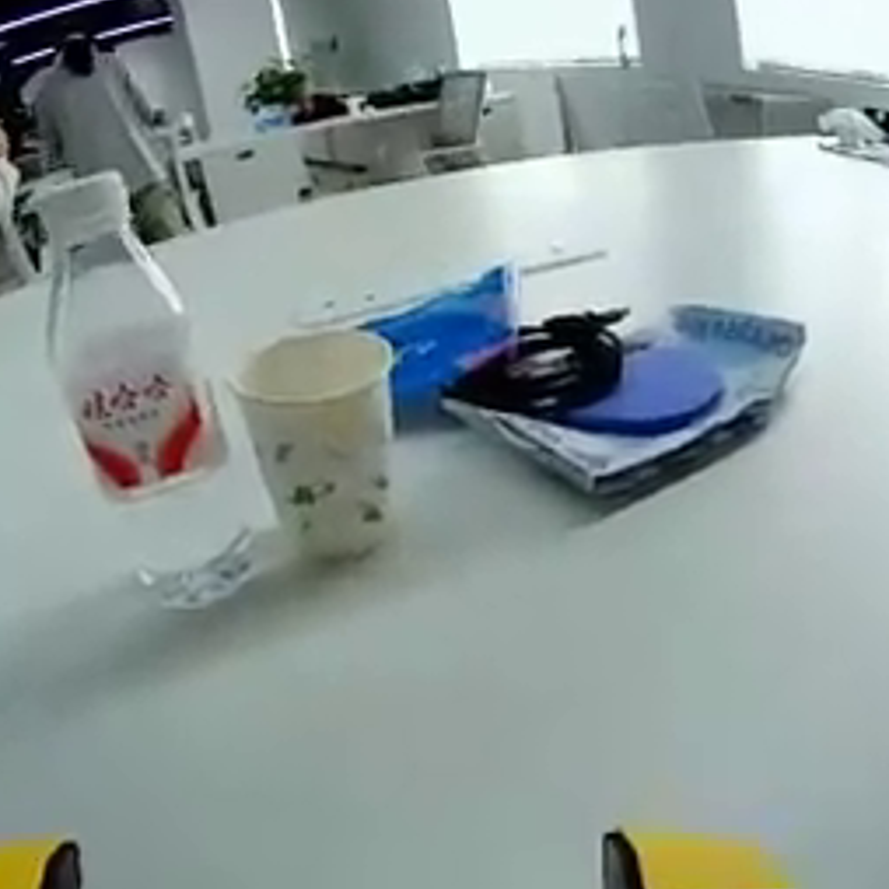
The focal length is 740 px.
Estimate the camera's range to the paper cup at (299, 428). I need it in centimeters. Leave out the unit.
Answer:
27.9
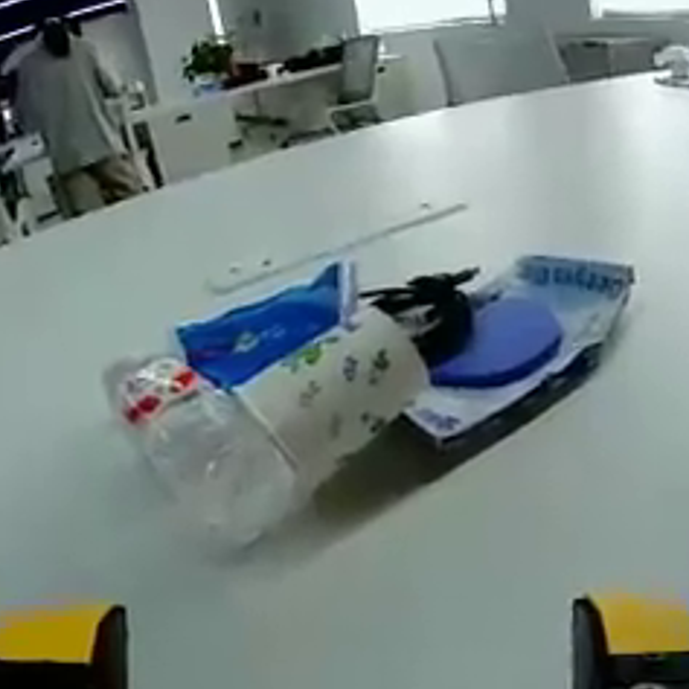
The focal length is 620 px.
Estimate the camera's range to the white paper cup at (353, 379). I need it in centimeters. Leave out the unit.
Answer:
28.0
